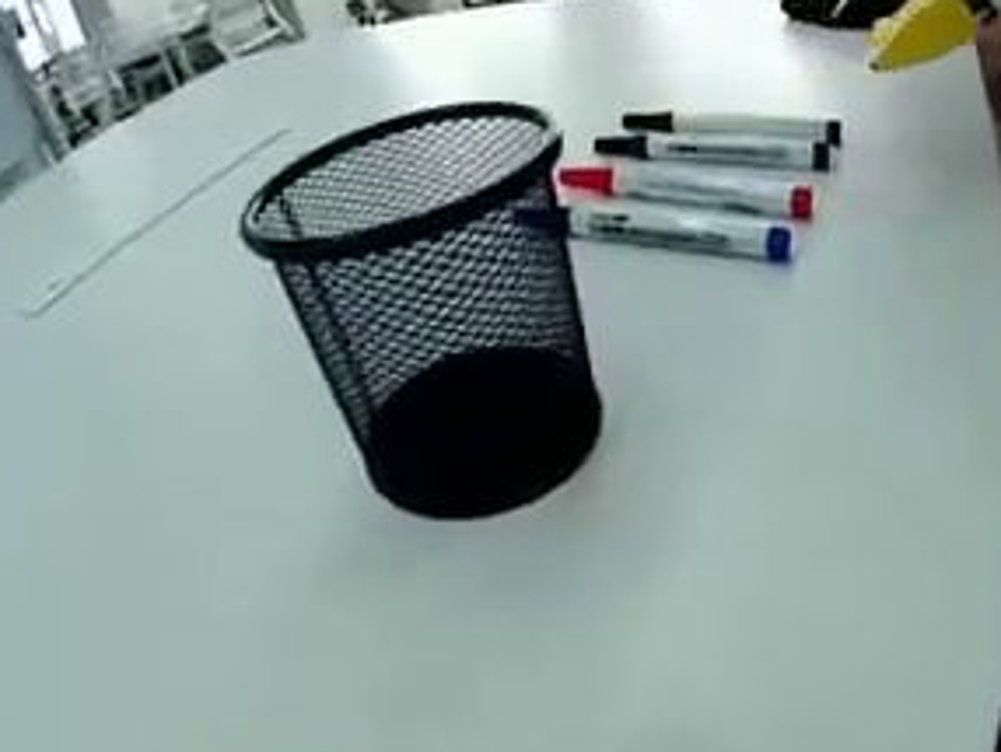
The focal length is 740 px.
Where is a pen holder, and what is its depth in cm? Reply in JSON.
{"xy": [414, 246], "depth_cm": 16.1}
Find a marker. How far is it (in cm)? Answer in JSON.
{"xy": [670, 183], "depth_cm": 33.4}
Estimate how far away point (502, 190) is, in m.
0.160
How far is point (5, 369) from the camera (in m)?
0.401
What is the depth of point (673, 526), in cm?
20.3
